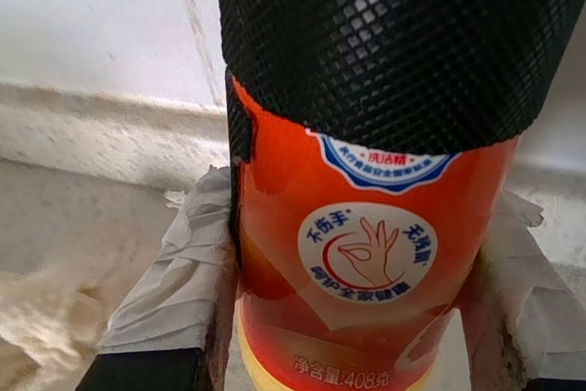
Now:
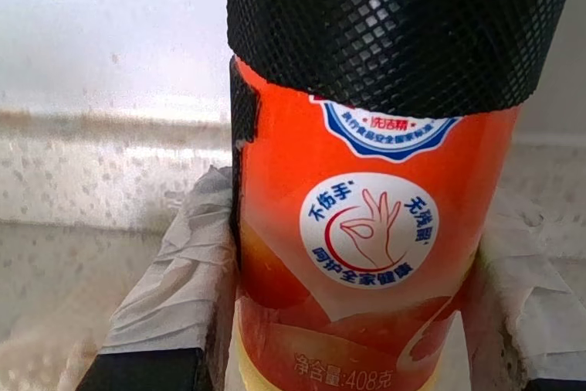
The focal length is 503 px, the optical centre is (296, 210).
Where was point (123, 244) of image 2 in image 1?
[132, 196]
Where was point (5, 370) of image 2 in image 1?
[21, 301]
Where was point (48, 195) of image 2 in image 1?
[74, 154]
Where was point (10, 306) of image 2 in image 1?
[45, 239]
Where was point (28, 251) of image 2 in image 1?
[62, 195]
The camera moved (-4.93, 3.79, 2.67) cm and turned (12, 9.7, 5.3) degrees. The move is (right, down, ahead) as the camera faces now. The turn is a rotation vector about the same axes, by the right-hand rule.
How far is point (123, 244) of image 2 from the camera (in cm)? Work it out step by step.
Same point in image 1: (132, 196)
Lens distortion: small
Without the rotation = (132, 196) rotated by (-12, -9.7, -5.3) degrees = (31, 327)
Disparity in x = 31 - 123 = -92 px
Pixels from centre = 31 - 296 = -265 px
Depth = (focal length * move right - pixels from centre * move ahead) / disparity = (503 * (-4.93) - (-265) * 2.67) / (-92) = (-2479.79 - (-707.55)) / (-92) = -1772.24 / (-92) = 19.3 cm
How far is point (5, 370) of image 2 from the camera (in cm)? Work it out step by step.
Same point in image 1: (21, 301)
Lens distortion: small
Without the rotation = (21, 301) rotated by (-12, -9.7, -5.3) degrees = (-112, 471)
Disparity in x = -112 - 5 = -117 px
Pixels from centre = -112 - 296 = -408 px
Depth = (focal length * move right - pixels from centre * move ahead) / disparity = (503 * (-4.93) - (-408) * 2.67) / (-117) = (-2479.79 - (-1089.36)) / (-117) = -1390.43 / (-117) = 11.9 cm
